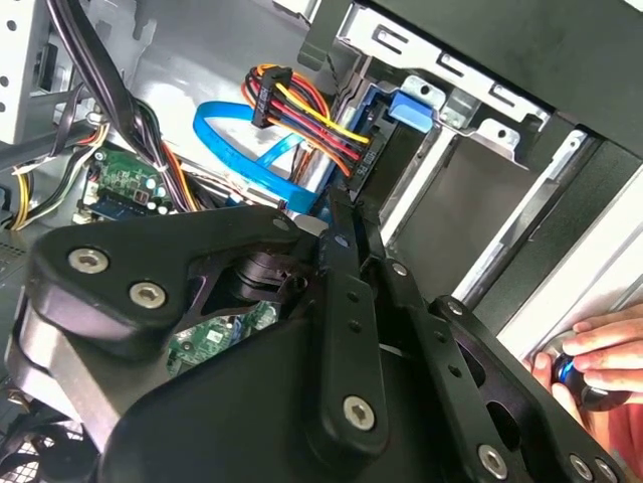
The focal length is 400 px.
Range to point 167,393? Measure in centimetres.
6.0 cm

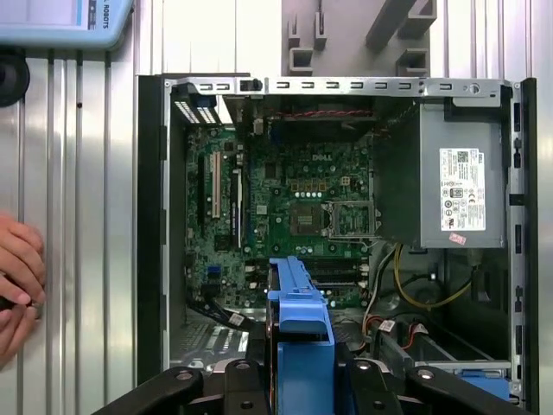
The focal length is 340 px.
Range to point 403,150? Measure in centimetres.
36.0 cm

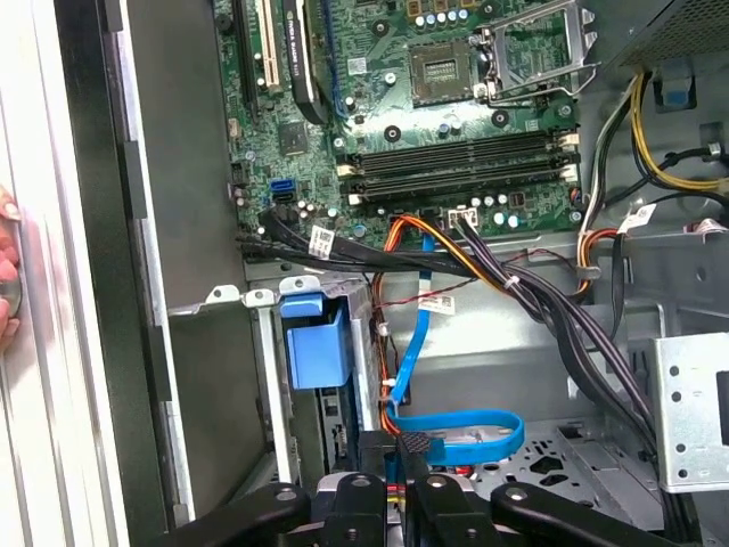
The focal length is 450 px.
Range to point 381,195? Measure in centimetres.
30.1 cm

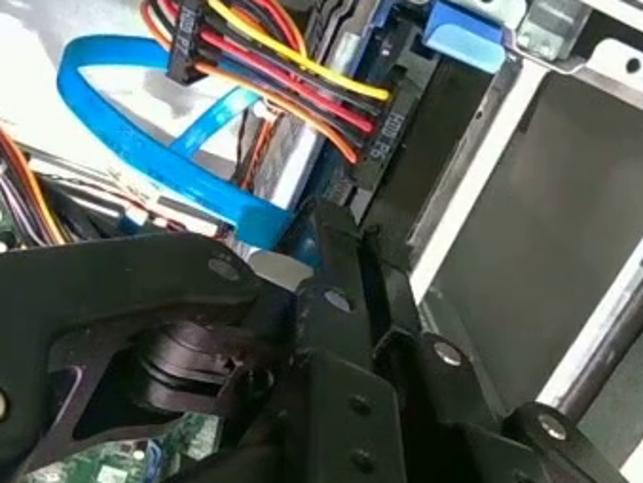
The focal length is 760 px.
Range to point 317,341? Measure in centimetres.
10.4 cm

